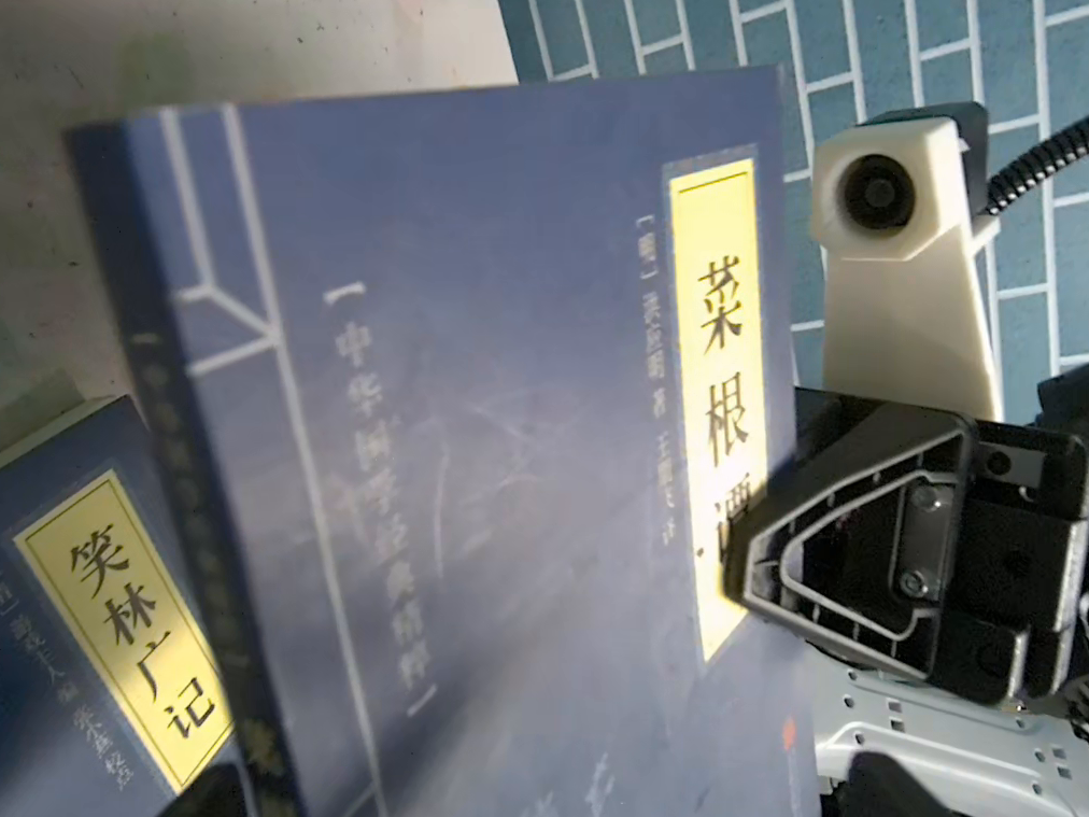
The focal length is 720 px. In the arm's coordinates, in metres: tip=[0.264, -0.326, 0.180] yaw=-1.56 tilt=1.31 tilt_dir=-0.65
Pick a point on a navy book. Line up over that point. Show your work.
Navy book: pixel (453, 303)
Spot straight below the gripper: (497, 790)
Gap right in the picture ≈ -0.033 m
Gap up in the picture ≈ 0.049 m
Picture right, in the arm's axes = (cos(yaw), sin(yaw)) = (cos(-1.56), sin(-1.56)) = (0.011, -1.000)
Picture up, in the arm's axes = (-sin(yaw), cos(yaw)) = (1.000, 0.011)
Move = gap right × picture right + gap up × picture up = -0.033 × (0.011, -1.000) + 0.049 × (1.000, 0.011) = (0.049, 0.034) m
New position = tip + move = (0.264, -0.326) + (0.049, 0.034) = (0.313, -0.292) m
Distance to move = √(0.049² + 0.034²) = 0.060 m
Lined up before moving (within 0.02 m)? 0.060 ≥ 0.02, so no
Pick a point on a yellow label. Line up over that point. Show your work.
Yellow label: pixel (94, 559)
Spot straight below the gripper: (497, 790)
Gap right in the picture ≈ 0.039 m (as if seen from straight overhead; perspective puts the point's pixel left of the landing spot)
Gap up in the picture ≈ 0.045 m
Picture right, in the arm's axes = (cos(yaw), sin(yaw)) = (cos(-1.56), sin(-1.56)) = (0.011, -1.000)
Picture up, in the arm's axes = (-sin(yaw), cos(yaw)) = (1.000, 0.011)
Move = gap right × picture right + gap up × picture up = 0.039 × (0.011, -1.000) + 0.045 × (1.000, 0.011) = (0.045, -0.039) m
New position = tip + move = (0.264, -0.326) + (0.045, -0.039) = (0.309, -0.365) m
Distance to move = √(0.045² + (-0.039)²) = 0.060 m
Lined up before moving (within 0.02 m)? 0.060 ≥ 0.02, so no
